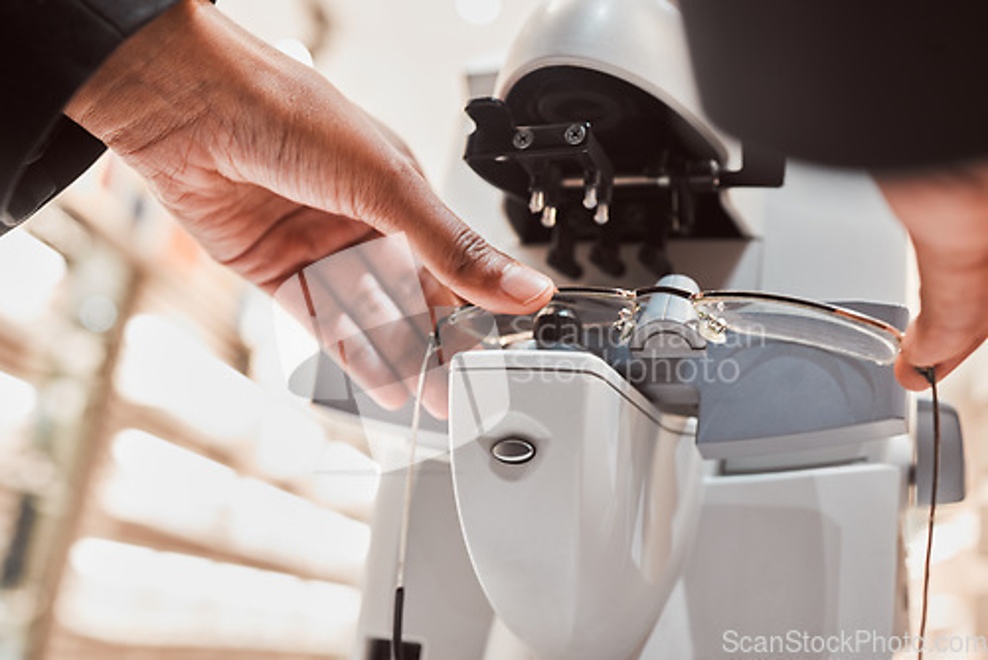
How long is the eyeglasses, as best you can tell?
About 13 centimeters
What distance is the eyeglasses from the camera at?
About 38 centimeters
